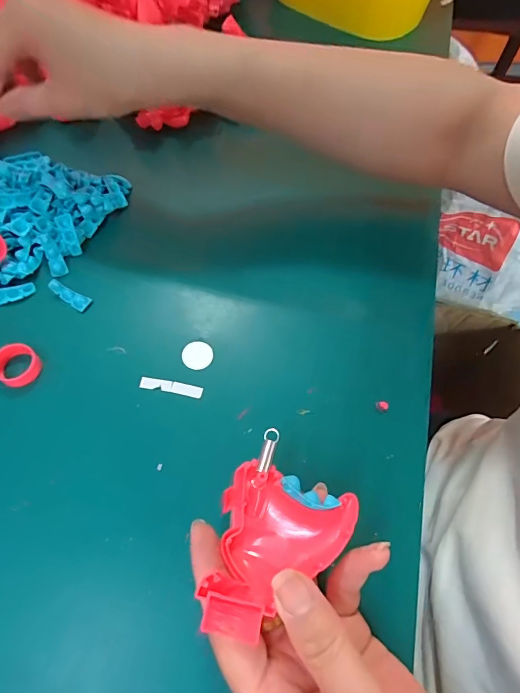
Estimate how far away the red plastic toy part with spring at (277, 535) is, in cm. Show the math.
Edges: (349, 492), (231, 639)
Real span ≈ 8.3 cm
Span in the image = sqrt((349 - 231)^2 + (639 - 492)^2) = 189 px
Focal length ≈ 410 px
Distance = focal length * real span / span in the image = 410 * 8.3 / 189 = 18.0 cm
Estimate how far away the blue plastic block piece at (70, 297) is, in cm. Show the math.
Edges: (48, 283), (89, 306)
Real span ≈ 3.3 cm
Span in the image = sqrt((89 - 48)^2 + (306 - 283)^2) = 47 px
Distance = focal length * real span / span in the image = 410 * 3.3 / 47 = 28.8 cm
